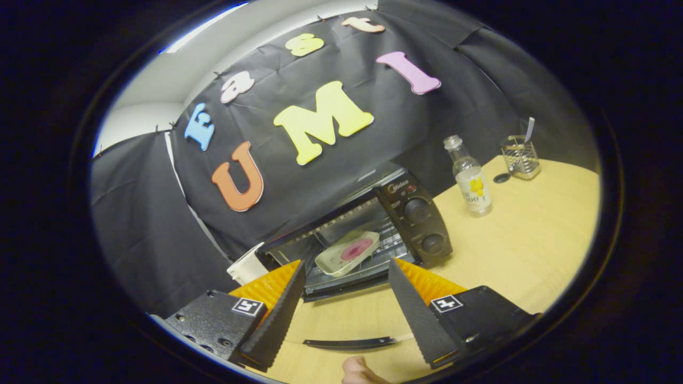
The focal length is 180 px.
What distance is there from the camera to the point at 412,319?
76mm

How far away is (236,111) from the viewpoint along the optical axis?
0.65 metres

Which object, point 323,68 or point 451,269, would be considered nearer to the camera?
point 451,269

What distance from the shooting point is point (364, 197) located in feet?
0.84

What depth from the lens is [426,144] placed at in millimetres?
566

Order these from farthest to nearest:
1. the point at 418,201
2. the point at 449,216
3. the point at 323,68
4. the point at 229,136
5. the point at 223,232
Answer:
the point at 223,232 → the point at 229,136 → the point at 323,68 → the point at 449,216 → the point at 418,201

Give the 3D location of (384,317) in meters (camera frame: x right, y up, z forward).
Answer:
(0.067, -0.229, 0.211)

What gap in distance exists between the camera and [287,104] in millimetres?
618

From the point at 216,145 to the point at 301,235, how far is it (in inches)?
31.65

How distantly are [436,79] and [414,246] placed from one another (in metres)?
0.74

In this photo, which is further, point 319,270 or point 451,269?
point 319,270

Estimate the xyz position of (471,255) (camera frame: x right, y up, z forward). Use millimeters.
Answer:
(227, -121, 228)

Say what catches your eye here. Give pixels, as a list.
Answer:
- glass bottle (469,176)

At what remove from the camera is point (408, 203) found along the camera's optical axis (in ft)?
0.78

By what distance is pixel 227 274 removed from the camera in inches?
30.27

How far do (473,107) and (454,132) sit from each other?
0.633 feet

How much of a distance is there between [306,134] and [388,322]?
70.1 centimetres

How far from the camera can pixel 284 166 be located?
0.67m
